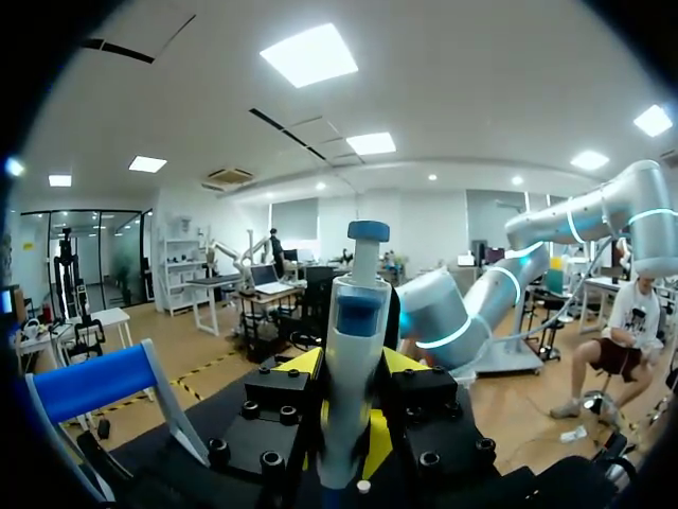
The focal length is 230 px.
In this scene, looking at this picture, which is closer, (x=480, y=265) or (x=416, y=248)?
(x=480, y=265)

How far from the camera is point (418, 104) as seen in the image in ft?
5.884

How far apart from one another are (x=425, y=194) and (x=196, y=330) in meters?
5.250

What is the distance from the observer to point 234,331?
2711mm

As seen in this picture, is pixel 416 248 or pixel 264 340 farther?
pixel 416 248

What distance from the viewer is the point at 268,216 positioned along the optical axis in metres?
6.441

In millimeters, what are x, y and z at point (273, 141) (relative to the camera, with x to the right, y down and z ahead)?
(-1022, -1670, 2582)

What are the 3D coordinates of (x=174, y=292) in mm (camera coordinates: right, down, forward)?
(-3411, 519, 3380)

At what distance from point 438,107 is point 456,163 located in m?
1.534

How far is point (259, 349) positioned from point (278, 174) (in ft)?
10.654

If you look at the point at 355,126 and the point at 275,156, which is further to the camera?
the point at 275,156

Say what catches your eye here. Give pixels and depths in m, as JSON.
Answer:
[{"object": "white pipette", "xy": [355, 362], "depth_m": 0.119}]

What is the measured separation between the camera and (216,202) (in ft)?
15.307

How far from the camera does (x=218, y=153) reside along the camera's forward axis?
2574 mm

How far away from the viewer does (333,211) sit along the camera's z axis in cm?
560.5

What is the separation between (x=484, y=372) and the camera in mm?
1662

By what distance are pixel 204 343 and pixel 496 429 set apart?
3190 millimetres

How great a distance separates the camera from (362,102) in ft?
5.993
